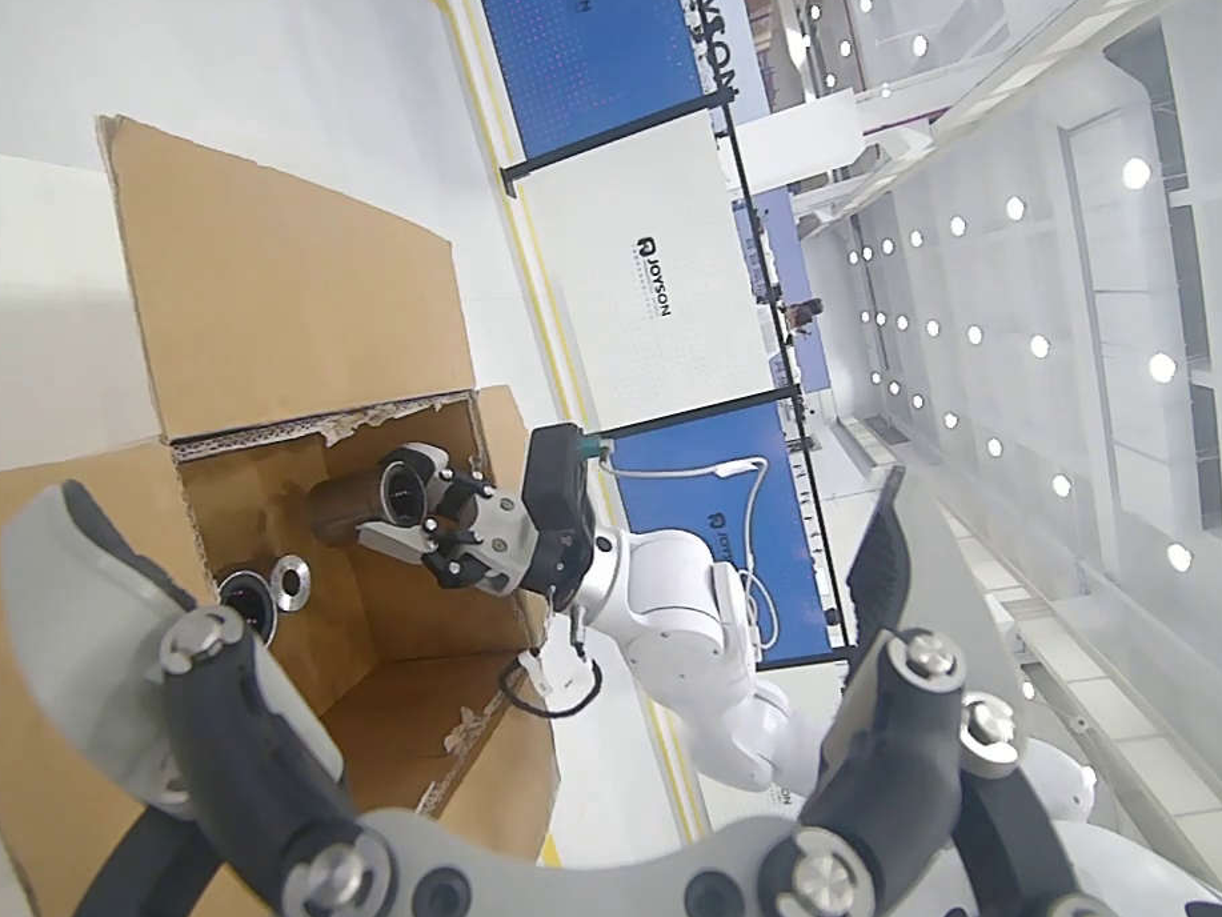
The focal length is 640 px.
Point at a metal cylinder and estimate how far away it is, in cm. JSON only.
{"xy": [380, 496], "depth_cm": 43.0}
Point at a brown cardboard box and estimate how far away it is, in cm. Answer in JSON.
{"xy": [303, 324], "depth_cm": 31.1}
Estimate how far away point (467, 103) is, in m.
2.962
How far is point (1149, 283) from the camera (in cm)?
443.0
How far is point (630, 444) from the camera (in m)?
3.327
